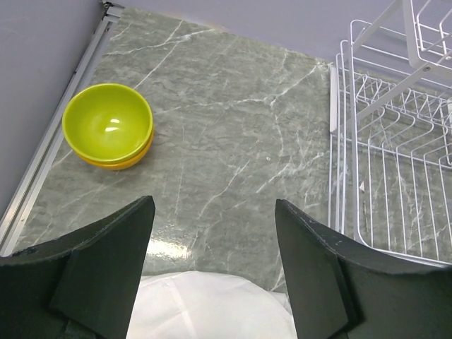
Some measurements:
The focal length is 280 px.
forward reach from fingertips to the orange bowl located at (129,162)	16.1 cm
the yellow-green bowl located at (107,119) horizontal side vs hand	left
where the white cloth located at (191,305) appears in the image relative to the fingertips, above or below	below
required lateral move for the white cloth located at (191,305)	left
